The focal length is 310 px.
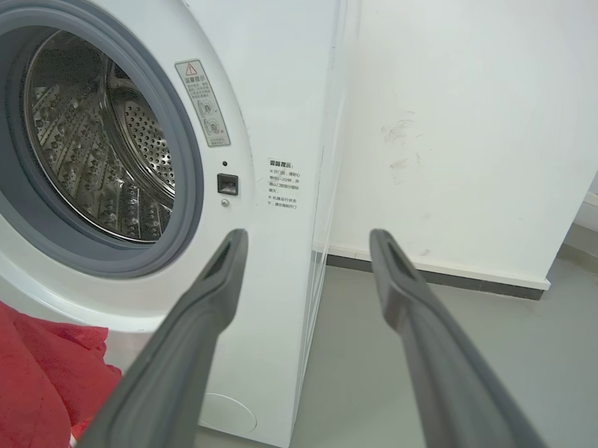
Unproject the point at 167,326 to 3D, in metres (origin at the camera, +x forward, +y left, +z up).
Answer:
(0.074, 0.032, -0.025)

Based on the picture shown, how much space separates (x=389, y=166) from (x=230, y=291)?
2.827 feet

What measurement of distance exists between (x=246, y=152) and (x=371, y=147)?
639mm

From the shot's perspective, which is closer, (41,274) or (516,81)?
(41,274)

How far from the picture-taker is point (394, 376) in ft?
2.241

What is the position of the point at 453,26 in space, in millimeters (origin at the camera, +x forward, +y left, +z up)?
(712, -371, 475)

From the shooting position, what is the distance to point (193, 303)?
82 millimetres

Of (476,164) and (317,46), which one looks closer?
(317,46)

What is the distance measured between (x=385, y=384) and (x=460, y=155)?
2.035ft

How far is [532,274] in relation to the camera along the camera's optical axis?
3.055ft

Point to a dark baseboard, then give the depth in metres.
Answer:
(441, 277), 0.984 metres

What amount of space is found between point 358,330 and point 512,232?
1.803 ft

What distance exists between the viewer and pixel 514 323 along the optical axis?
2.812ft

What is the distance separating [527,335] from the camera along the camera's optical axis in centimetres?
81.9

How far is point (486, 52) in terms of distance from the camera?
723mm

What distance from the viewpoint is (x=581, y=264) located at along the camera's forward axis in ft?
3.837

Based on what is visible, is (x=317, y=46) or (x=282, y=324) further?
(x=282, y=324)

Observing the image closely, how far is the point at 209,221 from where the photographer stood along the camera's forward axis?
0.362 metres
